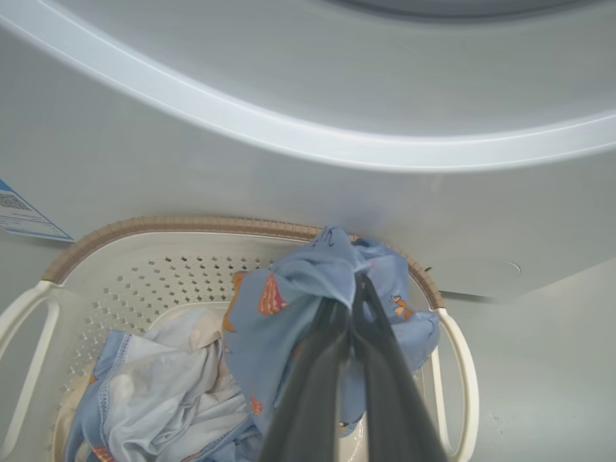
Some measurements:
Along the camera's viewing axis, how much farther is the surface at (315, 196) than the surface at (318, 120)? The surface at (315, 196) sits 1.4 inches further back.
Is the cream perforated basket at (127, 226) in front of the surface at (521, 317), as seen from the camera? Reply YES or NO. YES
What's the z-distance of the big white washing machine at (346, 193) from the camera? Its depth is about 8.7 inches.
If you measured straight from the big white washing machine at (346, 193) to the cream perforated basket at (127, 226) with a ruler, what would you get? ~6.2 inches
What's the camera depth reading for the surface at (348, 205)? Around 9.1 inches.
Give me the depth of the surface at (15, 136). 8.3 inches from the camera.
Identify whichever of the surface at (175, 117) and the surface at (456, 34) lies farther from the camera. The surface at (175, 117) lies farther out.
